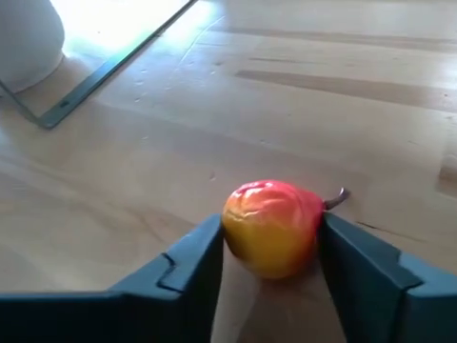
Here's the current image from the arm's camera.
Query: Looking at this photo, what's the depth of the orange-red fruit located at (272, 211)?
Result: 92 millimeters.
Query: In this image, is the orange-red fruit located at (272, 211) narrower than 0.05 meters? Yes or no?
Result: Yes.
